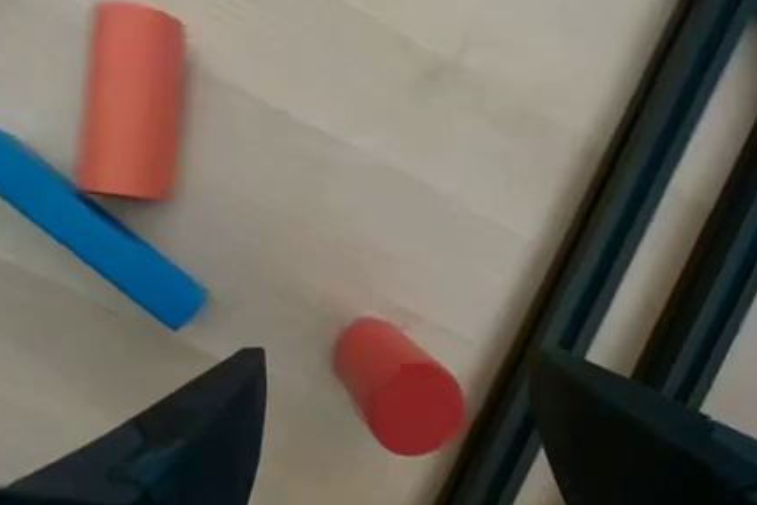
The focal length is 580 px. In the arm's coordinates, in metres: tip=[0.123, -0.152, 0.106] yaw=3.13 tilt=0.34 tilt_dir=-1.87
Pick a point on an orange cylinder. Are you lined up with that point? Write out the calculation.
Orange cylinder: at (129, 99)
Going straight down, the gripper lands at: (341, 324)
Gap right in the picture ≈ -0.071 m
Gap up in the picture ≈ 0.076 m
Picture right, in the arm's axes = (cos(yaw), sin(yaw)) = (cos(3.13), sin(3.13)) = (-1.000, 0.012)
Picture up, in the arm's axes = (-sin(yaw), cos(yaw)) = (-0.012, -1.000)
Move = gap right · picture right + gap up · picture up = -0.071 · (-1.000, 0.012) + 0.076 · (-0.012, -1.000) = (0.070, -0.077) m
Goal = tip + move = (0.123, -0.152) + (0.070, -0.077) = (0.193, -0.229) m
Distance to move = √(0.070² + (-0.077)²) = 0.104 m
Lined up (within 0.02 m)? 0.104 ≥ 0.02, so no
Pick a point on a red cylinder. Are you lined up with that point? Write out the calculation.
Red cylinder: at (399, 387)
Going straight down, the gripper lands at: (341, 324)
Gap right in the picture ≈ 0.012 m
Gap up in the picture ≈ -0.013 m
Picture right, in the arm's axes = (cos(yaw), sin(yaw)) = (cos(3.13), sin(3.13)) = (-1.000, 0.012)
Picture up, in the arm's axes = (-sin(yaw), cos(yaw)) = (-0.012, -1.000)
Move = gap right · picture right + gap up · picture up = 0.012 · (-1.000, 0.012) + (-0.013) · (-0.012, -1.000) = (-0.012, 0.013) m
Goal = tip + move = (0.123, -0.152) + (-0.012, 0.013) = (0.111, -0.139) m
Distance to move = √((-0.012)² + 0.013²) = 0.018 m
Lined up (within 0.02 m)? 0.018 < 0.02, so yes
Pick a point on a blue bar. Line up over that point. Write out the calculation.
Blue bar: at (74, 225)
Going straight down, the gripper lands at: (341, 324)
Gap right in the picture ≈ -0.088 m
Gap up in the picture ≈ 0.036 m
Picture right, in the arm's axes = (cos(yaw), sin(yaw)) = (cos(3.13), sin(3.13)) = (-1.000, 0.012)
Picture up, in the arm's axes = (-sin(yaw), cos(yaw)) = (-0.012, -1.000)
Move = gap right · picture right + gap up · picture up = -0.088 · (-1.000, 0.012) + 0.036 · (-0.012, -1.000) = (0.088, -0.037) m
Goal = tip + move = (0.123, -0.152) + (0.088, -0.037) = (0.211, -0.189) m
Distance to move = √(0.088² + (-0.037)²) = 0.095 m
Lined up before the move (within 0.02 m)? 0.095 ≥ 0.02, so no
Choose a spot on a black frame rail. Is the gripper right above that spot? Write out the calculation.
Black frame rail: at (720, 272)
Going straight down, the gripper lands at: (341, 324)
Gap right in the picture ≈ 0.151 m
Gap up in the picture ≈ 0.021 m
Picture right, in the arm's axes = (cos(yaw), sin(yaw)) = (cos(3.13), sin(3.13)) = (-1.000, 0.012)
Picture up, in the arm's axes = (-sin(yaw), cos(yaw)) = (-0.012, -1.000)
Move = gap right · picture right + gap up · picture up = 0.151 · (-1.000, 0.012) + 0.021 · (-0.012, -1.000) = (-0.151, -0.019) m
Goal = tip + move = (0.123, -0.152) + (-0.151, -0.019) = (-0.028, -0.171) m
Distance to move = √((-0.151)² + (-0.019)²) = 0.152 m
Lined up (within 0.02 m)? 0.152 ≥ 0.02, so no
